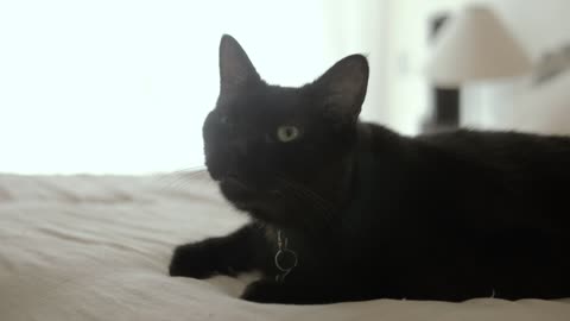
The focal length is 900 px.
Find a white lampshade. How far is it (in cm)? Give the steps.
Pixel: (475, 50)
Edge pixels: (431, 56), (519, 45)
Size in the image = sqrt((519 - 431)^2 + (56 - 45)^2) = 89 px
True size ≈ 27.0 cm
Distance from the camera = focal length * true size / size in the image = 900 * 27.0 / 89 = 273.0 cm
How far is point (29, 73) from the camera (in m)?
2.664
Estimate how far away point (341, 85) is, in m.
1.369
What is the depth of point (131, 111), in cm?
289.5
